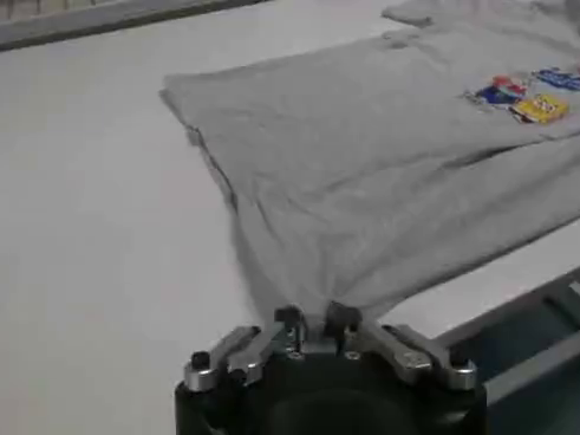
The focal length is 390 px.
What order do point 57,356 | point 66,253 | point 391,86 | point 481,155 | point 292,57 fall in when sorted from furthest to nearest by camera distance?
point 292,57, point 391,86, point 481,155, point 66,253, point 57,356

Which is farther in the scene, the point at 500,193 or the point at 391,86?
the point at 391,86

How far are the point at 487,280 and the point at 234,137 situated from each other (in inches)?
9.57

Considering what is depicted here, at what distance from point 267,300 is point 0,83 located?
45.1cm

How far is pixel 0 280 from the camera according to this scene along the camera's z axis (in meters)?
0.27

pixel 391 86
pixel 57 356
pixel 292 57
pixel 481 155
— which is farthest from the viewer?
pixel 292 57

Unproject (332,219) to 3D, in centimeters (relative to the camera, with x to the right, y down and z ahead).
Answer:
(3.1, 0.1, 28.8)

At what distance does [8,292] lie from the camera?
26.2cm

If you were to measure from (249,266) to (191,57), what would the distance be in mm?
336

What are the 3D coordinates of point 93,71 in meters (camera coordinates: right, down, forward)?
(-0.238, -0.177, 0.475)

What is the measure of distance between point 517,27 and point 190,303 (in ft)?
1.74

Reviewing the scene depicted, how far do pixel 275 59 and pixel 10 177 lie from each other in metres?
0.30

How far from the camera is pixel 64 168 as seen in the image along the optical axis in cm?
35.0

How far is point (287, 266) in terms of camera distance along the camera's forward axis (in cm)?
25.9

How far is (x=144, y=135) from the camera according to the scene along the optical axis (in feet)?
1.24

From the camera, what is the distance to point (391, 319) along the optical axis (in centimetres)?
23.8

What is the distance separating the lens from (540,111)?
37.1 cm

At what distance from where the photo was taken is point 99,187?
0.33 meters

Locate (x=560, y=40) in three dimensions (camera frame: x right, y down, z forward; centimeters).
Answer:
(32.6, -21.3, 46.6)

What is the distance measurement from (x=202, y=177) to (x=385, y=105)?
196 mm

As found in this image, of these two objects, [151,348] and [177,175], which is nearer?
[151,348]

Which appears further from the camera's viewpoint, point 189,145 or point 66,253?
point 189,145

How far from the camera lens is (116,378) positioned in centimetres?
21.9
